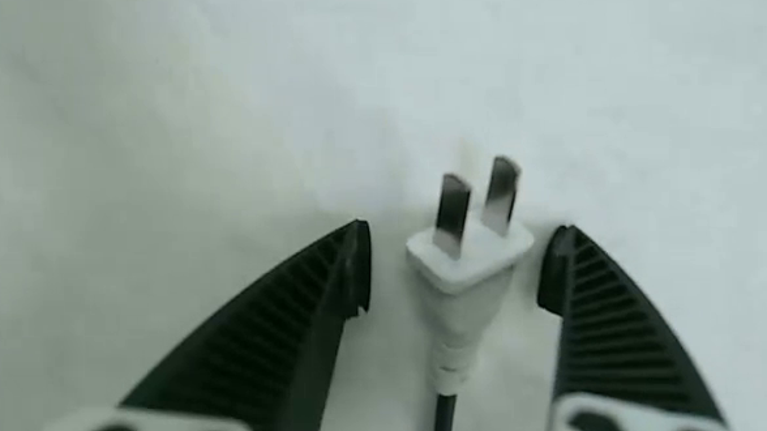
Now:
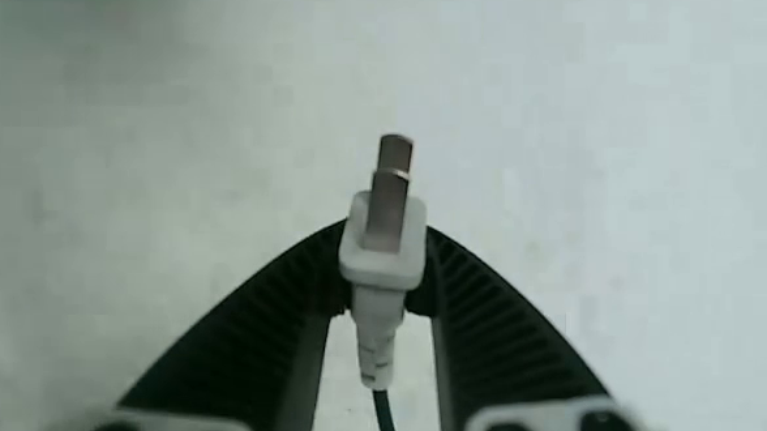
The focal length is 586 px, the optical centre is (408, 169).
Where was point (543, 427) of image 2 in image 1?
on the gripper
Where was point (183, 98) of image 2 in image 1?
out of view
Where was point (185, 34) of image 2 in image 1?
out of view
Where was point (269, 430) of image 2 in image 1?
on the gripper
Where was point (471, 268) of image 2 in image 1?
on the gripper
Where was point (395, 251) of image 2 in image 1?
moved
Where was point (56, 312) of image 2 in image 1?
out of view
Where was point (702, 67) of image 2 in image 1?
out of view
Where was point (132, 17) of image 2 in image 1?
out of view
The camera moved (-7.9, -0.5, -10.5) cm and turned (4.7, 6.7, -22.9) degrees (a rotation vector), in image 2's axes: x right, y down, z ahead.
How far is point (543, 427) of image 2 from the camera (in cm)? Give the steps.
In image 1: it moves with the camera, so can't triangulate
Depth ≈ 7.8 cm
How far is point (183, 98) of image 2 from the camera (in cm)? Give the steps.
In image 1: out of view, so can't triangulate
Depth ≈ 22.8 cm
